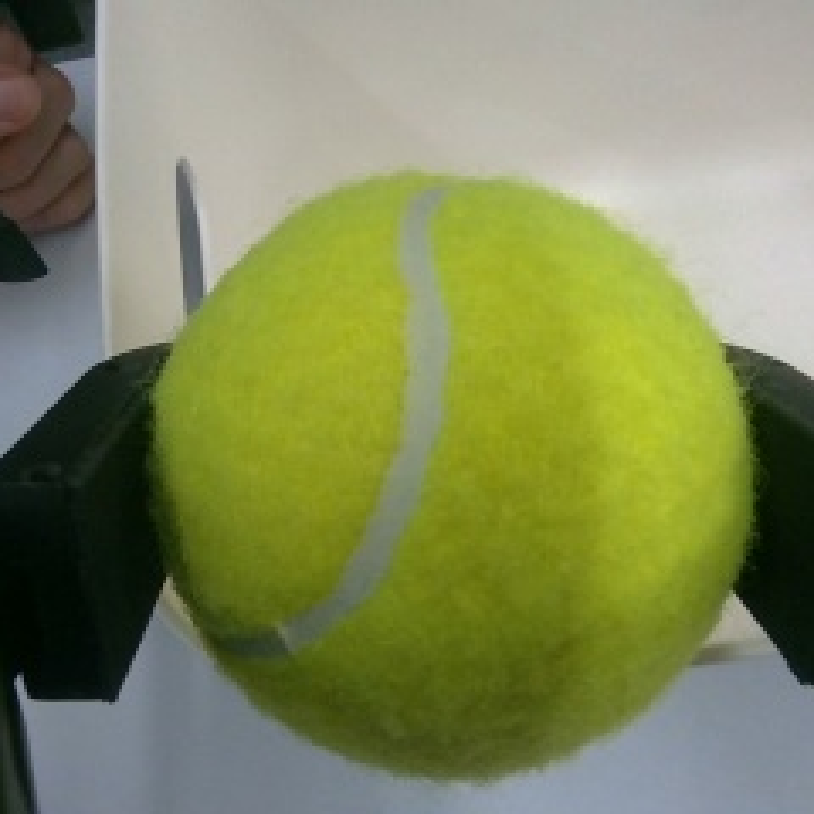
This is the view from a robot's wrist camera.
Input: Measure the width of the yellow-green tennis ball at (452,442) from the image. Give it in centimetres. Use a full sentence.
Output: Edge to edge, the yellow-green tennis ball at (452,442) spans 6.4 centimetres.
